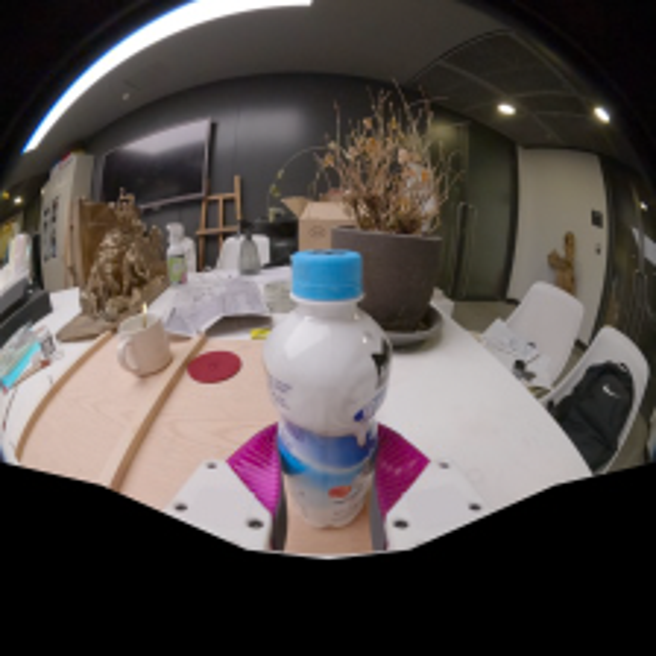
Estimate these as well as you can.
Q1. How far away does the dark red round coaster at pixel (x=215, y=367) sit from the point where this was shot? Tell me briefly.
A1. About 0.37 metres from the camera.

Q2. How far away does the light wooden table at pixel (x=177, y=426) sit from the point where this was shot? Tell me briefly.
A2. About 0.25 metres from the camera.

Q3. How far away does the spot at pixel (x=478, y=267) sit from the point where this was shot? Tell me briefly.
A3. About 3.02 metres from the camera.

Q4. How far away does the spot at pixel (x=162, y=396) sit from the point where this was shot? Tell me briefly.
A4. About 0.29 metres from the camera.

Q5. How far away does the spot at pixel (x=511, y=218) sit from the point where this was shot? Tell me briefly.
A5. About 2.75 metres from the camera.

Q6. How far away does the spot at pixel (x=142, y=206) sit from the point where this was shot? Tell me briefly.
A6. About 1.88 metres from the camera.

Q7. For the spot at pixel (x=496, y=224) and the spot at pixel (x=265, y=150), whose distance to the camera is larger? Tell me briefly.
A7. I think the spot at pixel (x=496, y=224).

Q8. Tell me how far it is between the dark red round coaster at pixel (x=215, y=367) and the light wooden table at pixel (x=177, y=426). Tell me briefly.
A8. Roughly 0.13 metres in a straight line.

